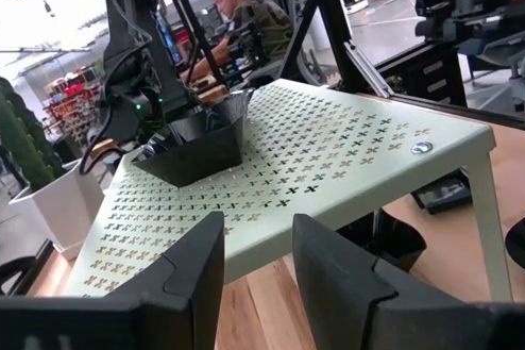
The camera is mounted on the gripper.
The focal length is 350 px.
[INFO] tool tip to the matt pale-green perforated metal board at 317,173 along axis (cm): 9.7
[INFO] lateral gap to the matt pale-green perforated metal board at 317,173 (cm; positive means left): -4.0
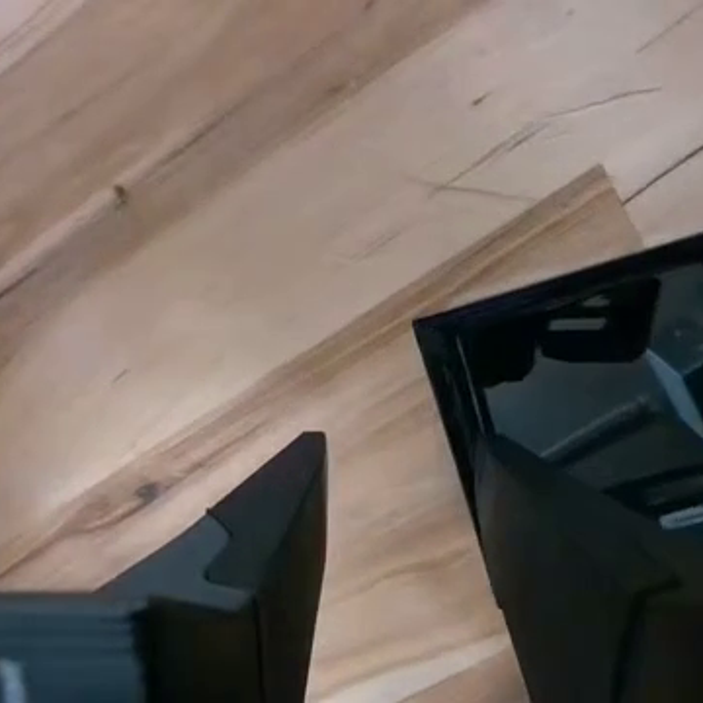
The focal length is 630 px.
[INFO] tool tip to the square plate at 643,391 along axis (cm): 1.9
[INFO] lateral gap to the square plate at 643,391 (cm; count left as positive): -4.7
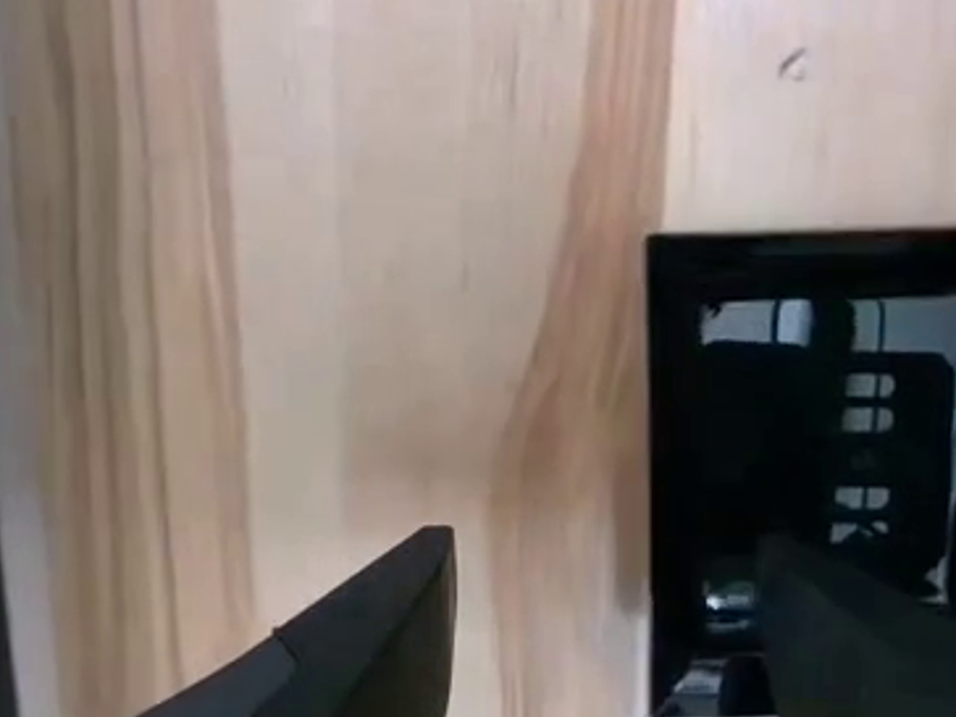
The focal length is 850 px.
[INFO] tool tip to the square plate at 894,447 along axis (cm): 1.2
[INFO] lateral gap to the square plate at 894,447 (cm; use signs: + is left): -3.8
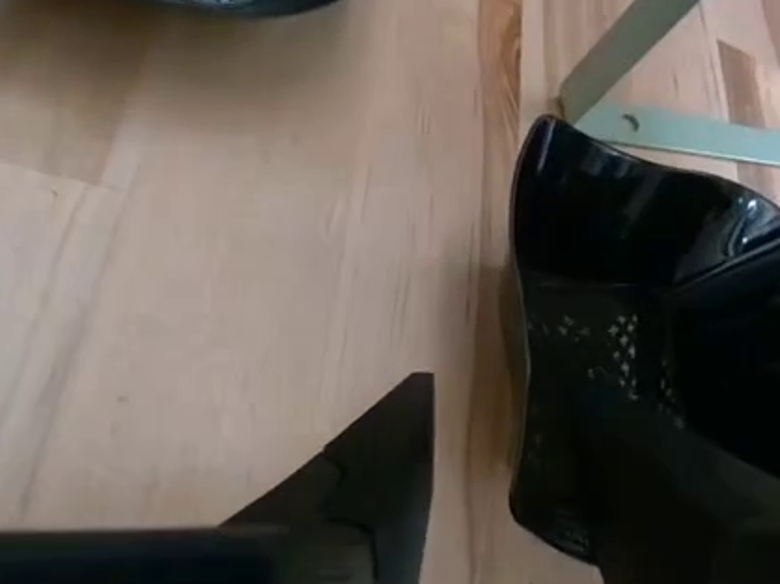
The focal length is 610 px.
[INFO] tool tip to the square black dish at 683,329 along axis (cm): 3.1
[INFO] lateral gap to the square black dish at 683,329 (cm; count left as positive): -4.3
